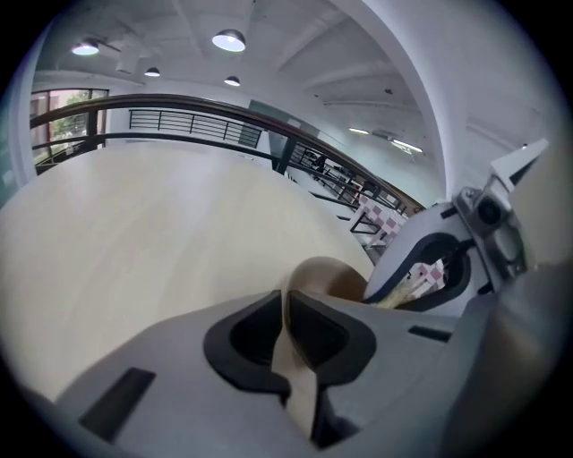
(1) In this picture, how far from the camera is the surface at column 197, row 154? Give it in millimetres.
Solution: Approximately 413 mm.
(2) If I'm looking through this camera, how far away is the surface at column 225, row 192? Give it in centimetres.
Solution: Approximately 27.8 cm.
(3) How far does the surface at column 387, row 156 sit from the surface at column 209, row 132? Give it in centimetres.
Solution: Approximately 728.1 cm.
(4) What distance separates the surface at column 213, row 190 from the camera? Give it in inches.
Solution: Approximately 10.6 in.
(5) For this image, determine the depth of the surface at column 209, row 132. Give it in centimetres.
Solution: Approximately 420.2 cm.
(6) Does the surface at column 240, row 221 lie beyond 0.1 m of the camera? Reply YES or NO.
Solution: YES.
